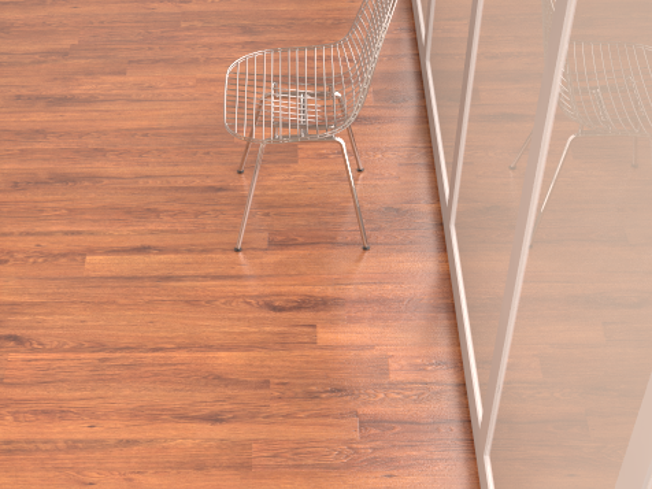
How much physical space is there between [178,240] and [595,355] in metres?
2.29

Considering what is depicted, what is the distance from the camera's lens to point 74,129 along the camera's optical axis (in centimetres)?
480

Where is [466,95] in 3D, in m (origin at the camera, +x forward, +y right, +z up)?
(3.85, 0.42, 0.44)

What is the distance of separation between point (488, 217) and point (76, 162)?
72.7 inches

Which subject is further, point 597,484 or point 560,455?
point 560,455

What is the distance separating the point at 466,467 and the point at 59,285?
153 cm

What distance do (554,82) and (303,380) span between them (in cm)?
145

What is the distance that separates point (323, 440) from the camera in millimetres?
3569

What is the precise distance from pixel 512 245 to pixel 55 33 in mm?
2971

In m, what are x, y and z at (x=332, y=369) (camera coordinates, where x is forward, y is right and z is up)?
(3.80, 0.02, -0.39)

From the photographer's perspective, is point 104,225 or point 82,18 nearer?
point 104,225

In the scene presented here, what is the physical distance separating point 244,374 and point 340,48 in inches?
76.2

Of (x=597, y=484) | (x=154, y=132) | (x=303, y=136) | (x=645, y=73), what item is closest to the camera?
(x=645, y=73)

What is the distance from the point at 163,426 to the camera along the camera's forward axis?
360cm

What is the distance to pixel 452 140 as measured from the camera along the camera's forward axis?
13.7 feet

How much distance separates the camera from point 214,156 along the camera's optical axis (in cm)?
467

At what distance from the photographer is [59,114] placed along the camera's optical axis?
488cm

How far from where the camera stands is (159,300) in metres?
4.04

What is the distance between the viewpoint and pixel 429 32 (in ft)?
16.0

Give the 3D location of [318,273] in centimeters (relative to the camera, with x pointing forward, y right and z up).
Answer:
(416, -3, -10)

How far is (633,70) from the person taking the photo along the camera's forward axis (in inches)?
81.4

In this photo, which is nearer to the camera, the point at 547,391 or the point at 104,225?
the point at 547,391

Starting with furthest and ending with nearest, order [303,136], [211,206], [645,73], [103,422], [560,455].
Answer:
[211,206] > [303,136] > [103,422] > [560,455] > [645,73]
